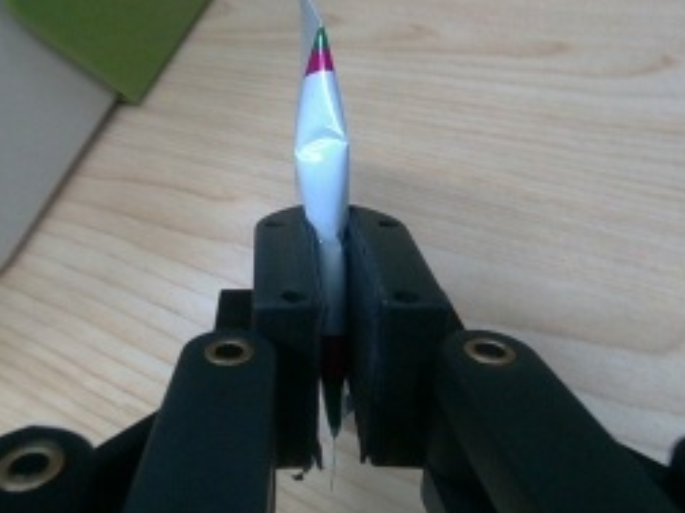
Guess how far pixel [489, 91] is from the lens.
(A) 0.208 m
(B) 0.096 m
(C) 0.045 m
(D) 0.021 m
Answer: A
distance from pixel [563, 296] to pixel [560, 50]?
(A) 0.098 m
(B) 0.045 m
(C) 0.215 m
(D) 0.471 m
Answer: A
Less than 0.3 m between the lens and pixel [683, 301]?
(A) No
(B) Yes
Answer: B
